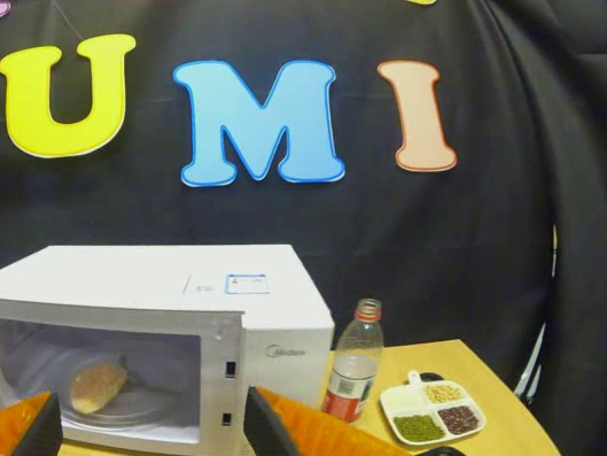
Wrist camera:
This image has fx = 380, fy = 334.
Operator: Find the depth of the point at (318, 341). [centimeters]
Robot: Depth: 29.3 centimeters.
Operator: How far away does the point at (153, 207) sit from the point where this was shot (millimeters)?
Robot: About 690 millimeters.
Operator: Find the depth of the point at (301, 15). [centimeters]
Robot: 72.8 centimeters or so.
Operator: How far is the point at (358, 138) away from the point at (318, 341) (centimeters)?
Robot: Somewhere around 58.8 centimeters.
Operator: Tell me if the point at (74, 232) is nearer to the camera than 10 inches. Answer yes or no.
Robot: no
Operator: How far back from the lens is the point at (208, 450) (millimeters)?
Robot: Around 341 millimeters.
